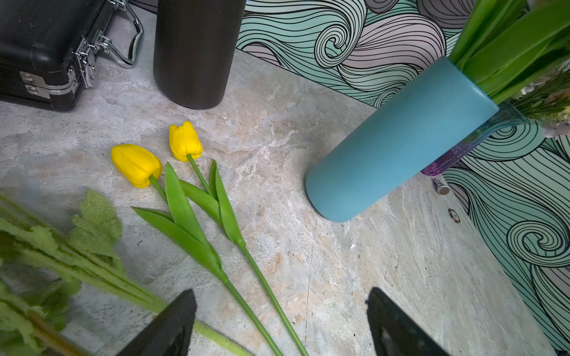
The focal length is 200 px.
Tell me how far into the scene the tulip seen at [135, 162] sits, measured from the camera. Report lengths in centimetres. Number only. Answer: 19.6
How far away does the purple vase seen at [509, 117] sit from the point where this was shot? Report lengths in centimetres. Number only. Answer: 44.8
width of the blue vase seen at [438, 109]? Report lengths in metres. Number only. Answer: 0.082
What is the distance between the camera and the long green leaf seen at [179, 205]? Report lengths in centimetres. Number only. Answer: 20.1
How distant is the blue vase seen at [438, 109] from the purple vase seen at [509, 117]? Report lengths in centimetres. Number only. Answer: 45.4
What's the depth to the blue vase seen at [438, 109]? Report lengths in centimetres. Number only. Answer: 18.7
